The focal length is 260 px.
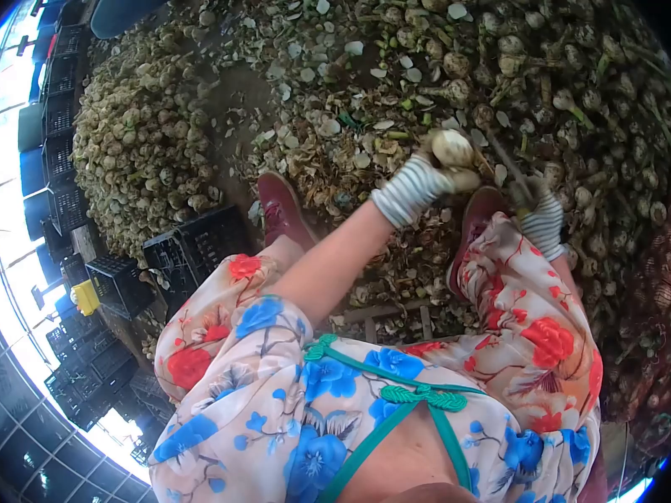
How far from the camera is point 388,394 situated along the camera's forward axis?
0.177m

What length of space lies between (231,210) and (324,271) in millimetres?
567

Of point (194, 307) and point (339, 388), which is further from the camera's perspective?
point (194, 307)

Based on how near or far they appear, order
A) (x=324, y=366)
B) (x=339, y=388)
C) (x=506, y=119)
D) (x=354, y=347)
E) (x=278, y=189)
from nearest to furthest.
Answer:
1. (x=339, y=388)
2. (x=324, y=366)
3. (x=354, y=347)
4. (x=506, y=119)
5. (x=278, y=189)

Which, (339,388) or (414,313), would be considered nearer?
(339,388)

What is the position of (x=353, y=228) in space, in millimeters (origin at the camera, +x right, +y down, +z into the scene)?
(22, -27, 304)

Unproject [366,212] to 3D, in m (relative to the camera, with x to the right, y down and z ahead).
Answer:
(0.037, -0.046, 0.303)

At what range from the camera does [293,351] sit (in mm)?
242

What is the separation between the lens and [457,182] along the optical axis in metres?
0.254

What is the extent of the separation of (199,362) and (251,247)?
51.4 cm

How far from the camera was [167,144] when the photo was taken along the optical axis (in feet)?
2.251

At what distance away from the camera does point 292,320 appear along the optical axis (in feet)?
0.869

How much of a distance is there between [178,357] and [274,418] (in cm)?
21.5

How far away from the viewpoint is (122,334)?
1836 mm

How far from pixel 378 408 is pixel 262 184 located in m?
0.513

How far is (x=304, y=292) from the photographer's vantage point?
311 millimetres

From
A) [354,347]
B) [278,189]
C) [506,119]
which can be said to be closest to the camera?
[354,347]

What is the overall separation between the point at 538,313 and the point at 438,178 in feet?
0.581

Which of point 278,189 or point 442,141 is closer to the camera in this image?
point 442,141

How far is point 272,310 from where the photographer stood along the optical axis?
10.66 inches

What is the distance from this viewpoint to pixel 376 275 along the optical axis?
0.622 m

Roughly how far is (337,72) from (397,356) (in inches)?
21.64

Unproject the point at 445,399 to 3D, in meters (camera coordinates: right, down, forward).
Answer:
(0.086, 0.114, 0.163)
